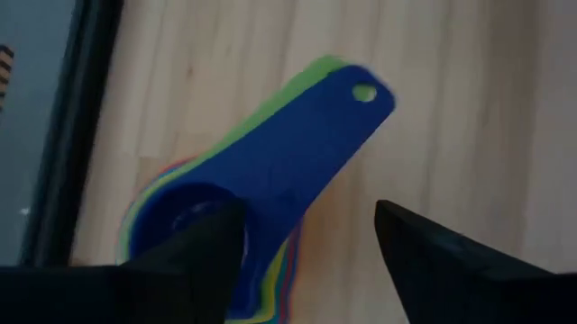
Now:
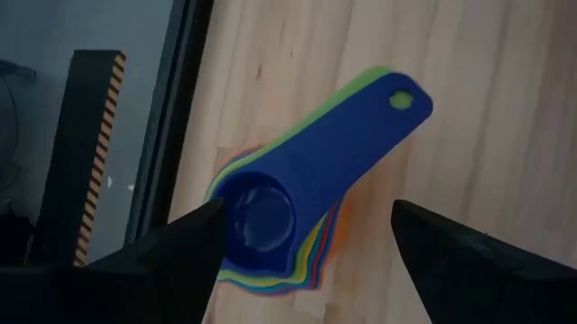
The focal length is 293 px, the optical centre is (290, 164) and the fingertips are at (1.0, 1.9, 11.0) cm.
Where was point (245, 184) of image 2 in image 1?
[184, 198]
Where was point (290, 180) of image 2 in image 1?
[247, 189]
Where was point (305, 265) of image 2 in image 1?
[272, 299]
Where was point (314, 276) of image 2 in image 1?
[283, 312]
